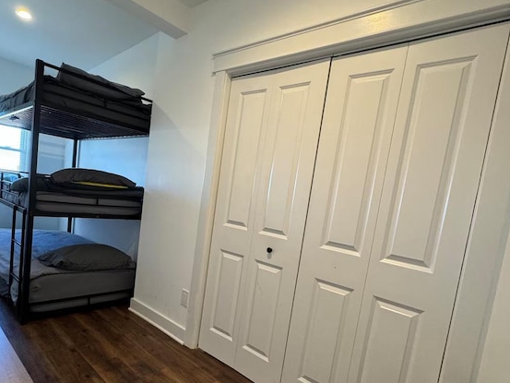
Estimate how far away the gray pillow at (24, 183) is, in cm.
240.6
